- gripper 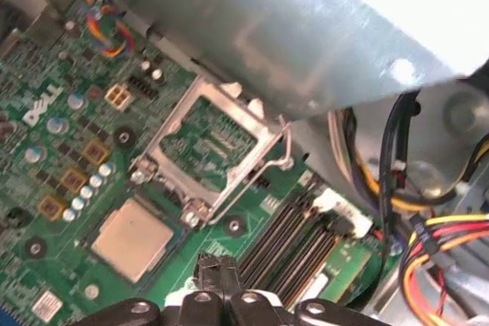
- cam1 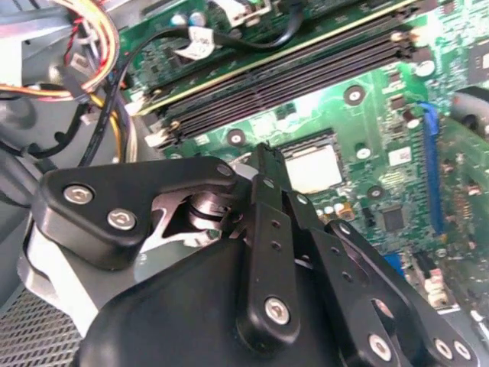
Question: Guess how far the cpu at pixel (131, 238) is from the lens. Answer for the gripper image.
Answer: 19.3 centimetres

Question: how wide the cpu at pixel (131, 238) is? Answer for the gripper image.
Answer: 3.5 centimetres

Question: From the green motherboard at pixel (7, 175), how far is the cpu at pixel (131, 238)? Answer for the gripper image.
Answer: 7.6 centimetres

